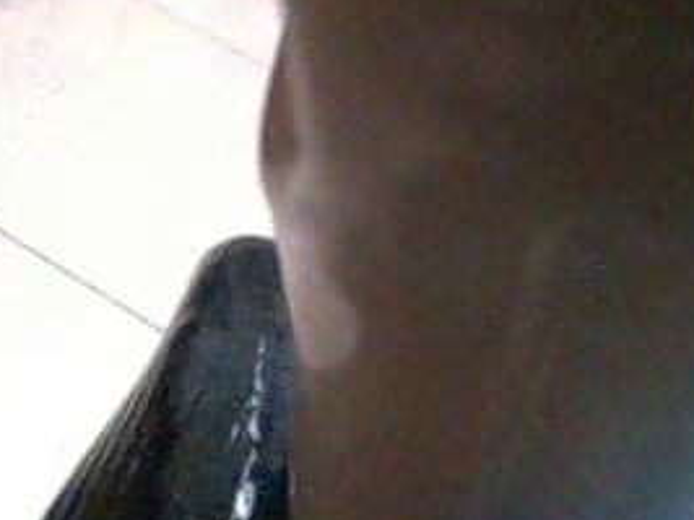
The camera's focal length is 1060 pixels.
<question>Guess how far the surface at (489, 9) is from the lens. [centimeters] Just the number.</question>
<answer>4.9</answer>
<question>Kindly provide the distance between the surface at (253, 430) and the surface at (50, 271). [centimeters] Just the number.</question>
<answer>93.2</answer>
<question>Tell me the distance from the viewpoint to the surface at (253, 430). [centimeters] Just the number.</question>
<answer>6.5</answer>
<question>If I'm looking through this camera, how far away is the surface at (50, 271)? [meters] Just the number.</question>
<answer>0.959</answer>
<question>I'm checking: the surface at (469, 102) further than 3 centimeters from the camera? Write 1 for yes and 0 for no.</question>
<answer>1</answer>
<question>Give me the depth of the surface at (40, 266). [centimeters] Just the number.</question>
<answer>95.9</answer>
